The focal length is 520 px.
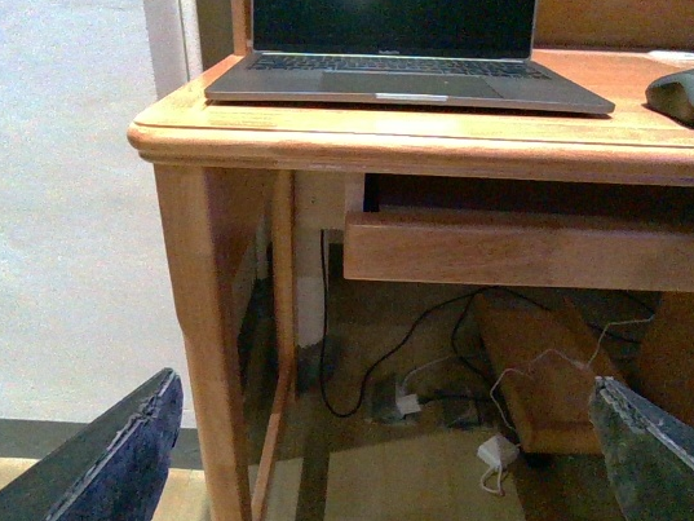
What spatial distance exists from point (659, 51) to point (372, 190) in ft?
2.041

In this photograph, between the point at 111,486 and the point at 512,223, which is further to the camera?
the point at 512,223

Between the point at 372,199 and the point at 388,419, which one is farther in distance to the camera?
the point at 388,419

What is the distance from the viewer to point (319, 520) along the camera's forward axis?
88.1cm

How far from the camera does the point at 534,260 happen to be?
1.213ft

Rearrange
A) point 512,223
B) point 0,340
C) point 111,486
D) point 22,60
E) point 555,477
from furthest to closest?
1. point 555,477
2. point 0,340
3. point 22,60
4. point 512,223
5. point 111,486

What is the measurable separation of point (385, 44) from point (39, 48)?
39.5cm

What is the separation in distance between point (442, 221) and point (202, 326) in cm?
21.2

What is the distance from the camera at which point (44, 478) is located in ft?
0.220

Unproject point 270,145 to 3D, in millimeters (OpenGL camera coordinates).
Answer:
(-48, 72, -329)

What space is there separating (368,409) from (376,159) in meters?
0.873

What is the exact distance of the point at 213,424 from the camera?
19.04 inches

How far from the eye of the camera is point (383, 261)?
0.370 metres

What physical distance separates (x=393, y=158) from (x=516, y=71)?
0.789ft

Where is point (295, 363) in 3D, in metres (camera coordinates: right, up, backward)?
(-0.109, -0.218, -1.079)

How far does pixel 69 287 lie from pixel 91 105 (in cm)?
27.6

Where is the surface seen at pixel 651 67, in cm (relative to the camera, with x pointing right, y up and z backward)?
(36.5, 23.0, -62.8)

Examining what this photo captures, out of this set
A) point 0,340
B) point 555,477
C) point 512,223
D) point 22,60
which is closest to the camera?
point 512,223

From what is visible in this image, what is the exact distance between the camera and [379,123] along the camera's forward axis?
1.150ft

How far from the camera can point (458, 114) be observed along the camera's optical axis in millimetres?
377

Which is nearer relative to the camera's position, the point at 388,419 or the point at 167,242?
the point at 167,242

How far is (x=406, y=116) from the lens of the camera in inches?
14.42

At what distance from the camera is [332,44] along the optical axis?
559 mm
